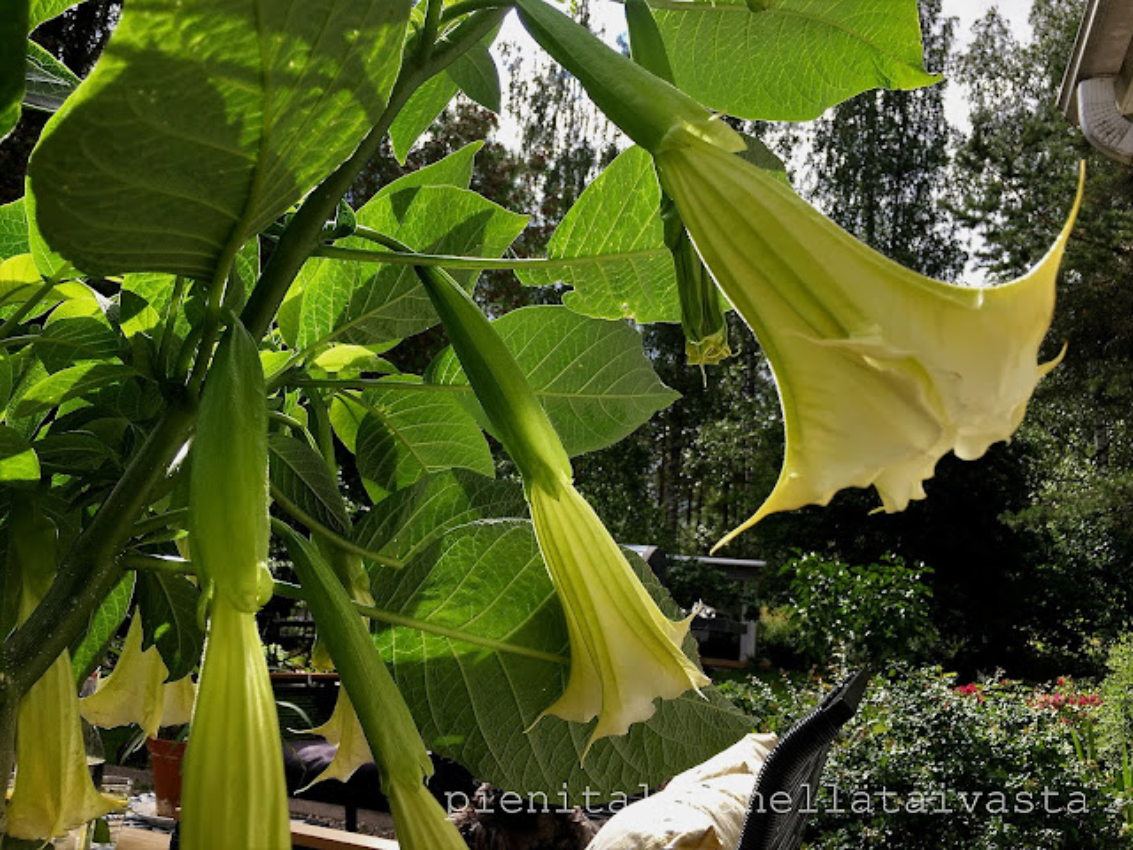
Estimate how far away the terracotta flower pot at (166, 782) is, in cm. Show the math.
Endpoints: (166, 739), (160, 815)
Actual size ≈ 17.6 cm
Size in the image = sqrt((166 - 160)^2 + (815 - 739)^2) = 76 px
Focal length ≈ 1020 px
Depth = focal length * actual size / size in the image = 1020 * 17.6 / 76 = 236.2 cm
